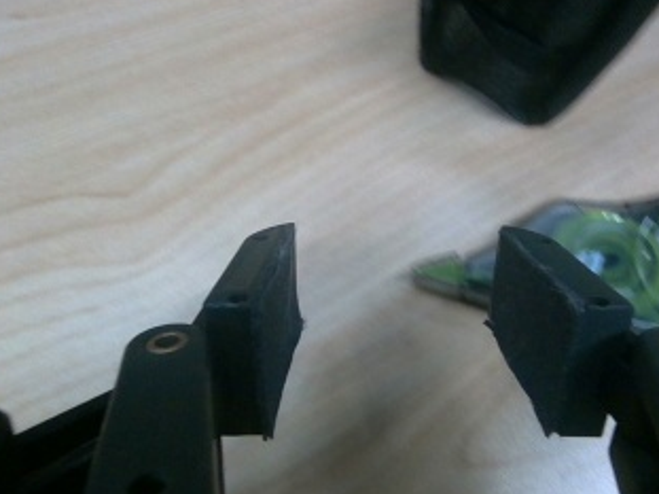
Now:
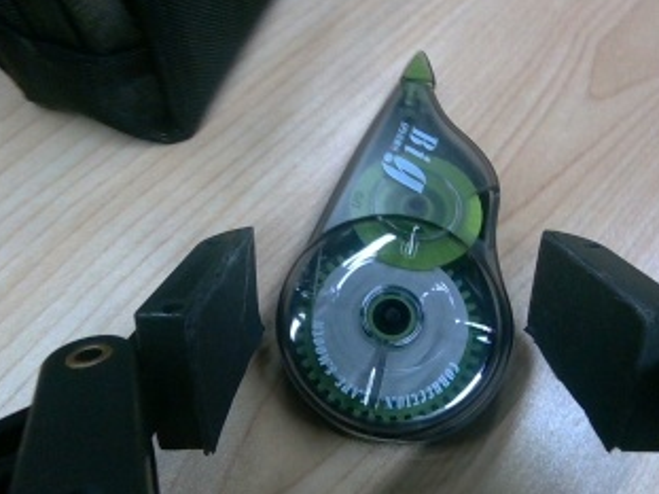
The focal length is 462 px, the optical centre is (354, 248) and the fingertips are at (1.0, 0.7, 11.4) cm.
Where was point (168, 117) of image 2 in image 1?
[542, 102]
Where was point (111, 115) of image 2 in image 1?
[497, 90]
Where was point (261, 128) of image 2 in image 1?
[604, 131]
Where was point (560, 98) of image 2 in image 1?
out of view
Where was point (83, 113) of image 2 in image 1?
[468, 83]
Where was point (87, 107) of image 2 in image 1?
[481, 79]
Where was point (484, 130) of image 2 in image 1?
out of view
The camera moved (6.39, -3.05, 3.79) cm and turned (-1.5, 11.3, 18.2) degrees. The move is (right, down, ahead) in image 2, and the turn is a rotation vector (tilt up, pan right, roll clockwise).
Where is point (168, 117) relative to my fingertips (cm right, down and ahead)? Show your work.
Same point in image 1: (542, 102)
Lens distortion: small
Corrected for the turn = (542, 102) rotated by (1.5, -11.3, -18.2) degrees = (392, 60)
Disparity in x = 392 - 168 = 224 px
Pixels from centre = 392 - 354 = 38 px
Depth = (focal length * move right - pixels from centre * move ahead) / disparity = (462 * 6.39 - 38 * 3.79) / 224 = (2952.18 - 144.02) / 224 = 2808.16 / 224 = 12.5 cm
Right of the camera = (x - centre x) * depth / focal length = (168 - 354) * 12.5 / 462 = -5.0 cm
Down from the camera = (y - centre y) * depth / focal length = (117 - 248) * 12.5 / 462 = -3.5 cm
From the fingertips = (right, down, depth) - fingertips = (-5.0, -3.5, 12.5) - (1.0, 0.7, 11.4) = (-6.0, -4.2, 1.1) cm
Between the fingers? no
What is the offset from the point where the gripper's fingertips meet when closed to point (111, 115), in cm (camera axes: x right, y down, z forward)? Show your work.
Same point in image 1: (497, 90)
Lens distortion: small
Corrected for the turn = (497, 90) rotated by (1.5, -11.3, -18.2) degrees = (348, 59)
Disparity in x = 348 - 111 = 237 px
Pixels from centre = 348 - 354 = -6 px
Depth = (focal length * move right - pixels from centre * move ahead) / disparity = (462 * 6.39 - (-6) * 3.79) / 237 = (2952.18 - (-22.74)) / 237 = 2974.92 / 237 = 12.6 cm
Right of the camera = (x - centre x) * depth / focal length = (111 - 354) * 12.6 / 462 = -6.6 cm
Down from the camera = (y - centre y) * depth / focal length = (115 - 248) * 12.6 / 462 = -3.6 cm
From the fingertips = (right, down, depth) - fingertips = (-6.6, -3.6, 12.6) - (1.0, 0.7, 11.4) = (-7.6, -4.3, 1.2) cm
Between the fingers? no
